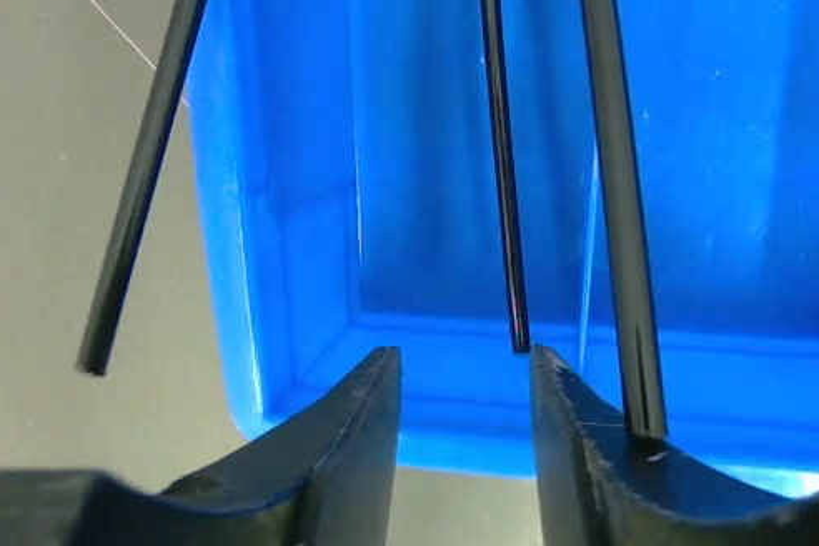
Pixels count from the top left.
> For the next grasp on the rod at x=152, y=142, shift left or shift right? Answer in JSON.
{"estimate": "left"}
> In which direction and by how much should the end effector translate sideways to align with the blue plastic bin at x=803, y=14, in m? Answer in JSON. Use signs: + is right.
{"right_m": 0.099}
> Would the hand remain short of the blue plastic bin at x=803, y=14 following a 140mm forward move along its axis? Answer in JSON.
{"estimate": false}
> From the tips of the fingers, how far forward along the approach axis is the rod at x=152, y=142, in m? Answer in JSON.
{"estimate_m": 0.018}
